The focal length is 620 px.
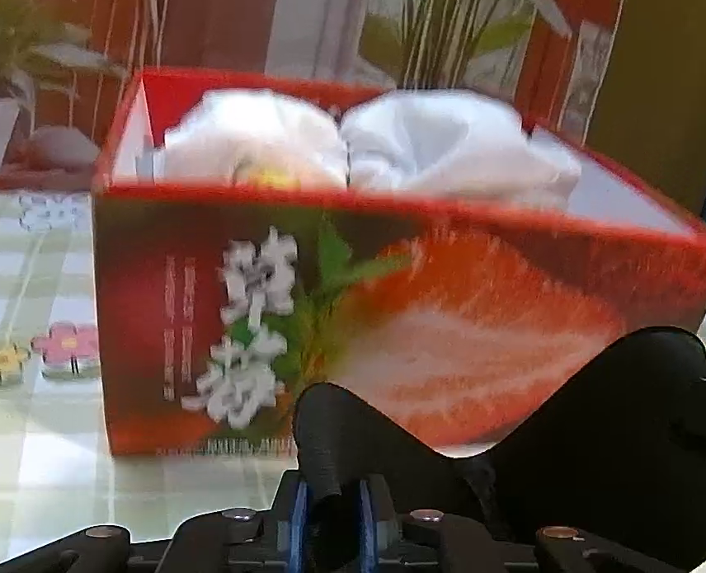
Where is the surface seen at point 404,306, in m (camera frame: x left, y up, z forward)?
(-0.020, -0.007, 0.237)

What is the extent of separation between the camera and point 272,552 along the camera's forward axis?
0.300ft

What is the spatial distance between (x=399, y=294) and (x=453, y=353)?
40 millimetres

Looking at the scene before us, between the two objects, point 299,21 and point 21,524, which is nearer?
point 21,524

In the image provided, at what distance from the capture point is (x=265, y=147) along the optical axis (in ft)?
0.972

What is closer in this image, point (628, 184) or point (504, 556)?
point (504, 556)

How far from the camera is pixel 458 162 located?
33.9 centimetres

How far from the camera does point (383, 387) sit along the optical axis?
255 mm

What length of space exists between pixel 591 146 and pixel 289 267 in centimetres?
60.4

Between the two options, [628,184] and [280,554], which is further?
[628,184]

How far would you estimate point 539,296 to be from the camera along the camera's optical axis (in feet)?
0.825

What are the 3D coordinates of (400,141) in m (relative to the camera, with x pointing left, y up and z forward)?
(-0.028, 0.087, 0.362)

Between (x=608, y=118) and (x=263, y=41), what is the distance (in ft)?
1.361

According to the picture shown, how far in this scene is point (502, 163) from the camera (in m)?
0.340

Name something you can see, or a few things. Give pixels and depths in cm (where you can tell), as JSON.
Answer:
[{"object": "black sock", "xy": [571, 450]}, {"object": "strawberry-printed red box", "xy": [391, 318], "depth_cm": 23.9}]

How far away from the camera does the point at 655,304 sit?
0.893 ft

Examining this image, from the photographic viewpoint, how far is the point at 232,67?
23.07 inches

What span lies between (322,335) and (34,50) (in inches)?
19.68
